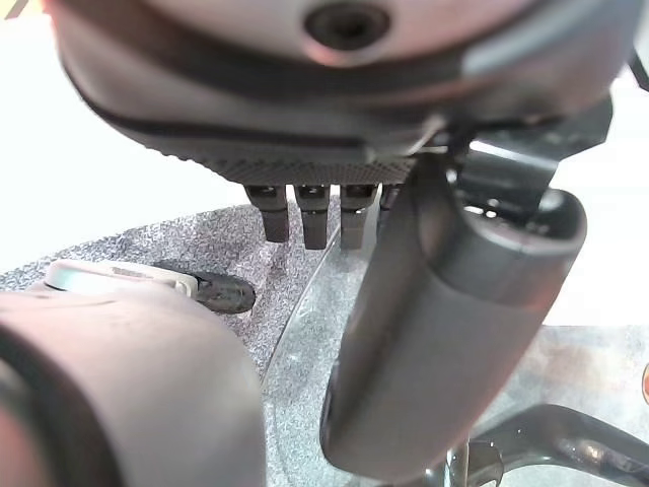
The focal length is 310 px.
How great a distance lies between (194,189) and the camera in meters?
0.579

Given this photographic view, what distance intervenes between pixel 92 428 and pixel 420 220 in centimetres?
9.7

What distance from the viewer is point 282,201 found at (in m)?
0.133

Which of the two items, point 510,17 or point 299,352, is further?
point 299,352

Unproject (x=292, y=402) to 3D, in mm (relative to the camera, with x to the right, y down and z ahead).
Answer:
(-94, 286, 603)

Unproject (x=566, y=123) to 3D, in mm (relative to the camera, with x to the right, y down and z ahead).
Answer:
(38, -23, 52)

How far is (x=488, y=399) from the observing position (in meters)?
0.078

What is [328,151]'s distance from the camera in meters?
0.063

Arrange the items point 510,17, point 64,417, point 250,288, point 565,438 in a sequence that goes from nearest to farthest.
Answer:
point 510,17
point 64,417
point 565,438
point 250,288

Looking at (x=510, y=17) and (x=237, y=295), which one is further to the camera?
(x=237, y=295)

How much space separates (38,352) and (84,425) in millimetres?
25

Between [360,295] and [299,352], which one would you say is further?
[299,352]

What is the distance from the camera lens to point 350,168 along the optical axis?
2.87 inches

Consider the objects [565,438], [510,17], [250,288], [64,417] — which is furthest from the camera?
[250,288]

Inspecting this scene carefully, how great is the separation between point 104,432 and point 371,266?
8.2cm

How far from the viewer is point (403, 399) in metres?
0.082

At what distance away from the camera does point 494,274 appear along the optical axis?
0.189ft

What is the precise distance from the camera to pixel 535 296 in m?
0.060

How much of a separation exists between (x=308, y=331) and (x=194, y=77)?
23.75 inches

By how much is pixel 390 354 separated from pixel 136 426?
75 mm

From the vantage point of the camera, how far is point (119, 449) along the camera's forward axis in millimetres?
80

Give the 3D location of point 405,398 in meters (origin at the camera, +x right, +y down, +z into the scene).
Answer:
(0.017, 0.038, 0.082)

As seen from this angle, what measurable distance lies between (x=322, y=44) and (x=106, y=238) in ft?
2.078
